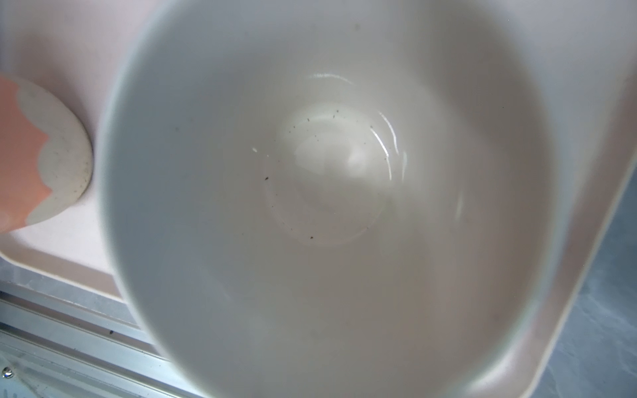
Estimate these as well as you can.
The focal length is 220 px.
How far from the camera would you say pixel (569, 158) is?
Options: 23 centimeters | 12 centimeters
12 centimeters
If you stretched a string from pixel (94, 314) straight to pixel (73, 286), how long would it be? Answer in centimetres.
3 centimeters
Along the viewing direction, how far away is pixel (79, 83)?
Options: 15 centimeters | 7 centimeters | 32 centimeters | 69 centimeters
15 centimeters
